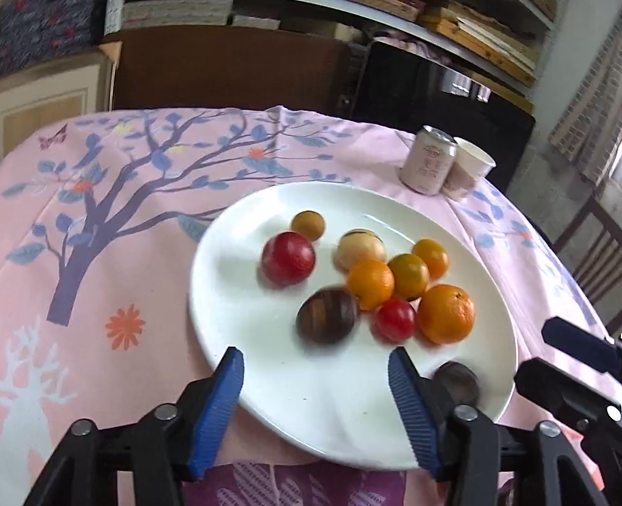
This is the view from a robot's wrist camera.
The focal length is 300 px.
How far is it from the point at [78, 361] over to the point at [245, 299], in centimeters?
12.8 cm

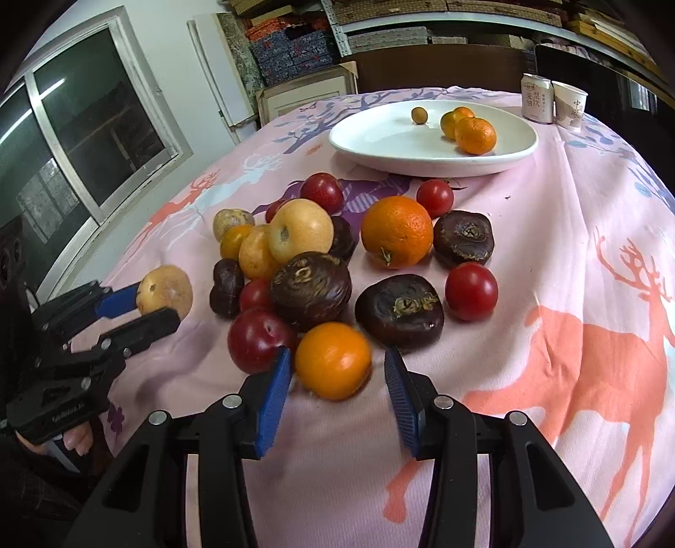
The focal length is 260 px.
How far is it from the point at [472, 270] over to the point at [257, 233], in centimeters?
13.8 cm

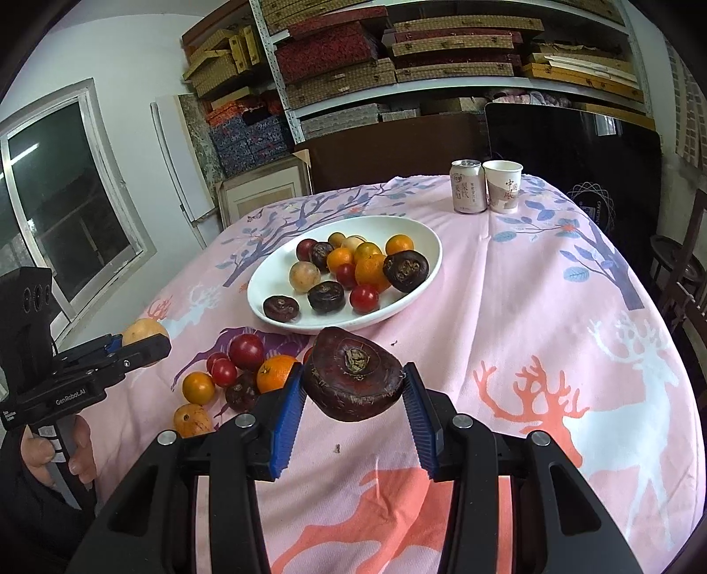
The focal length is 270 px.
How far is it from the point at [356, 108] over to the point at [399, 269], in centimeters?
119.8 cm

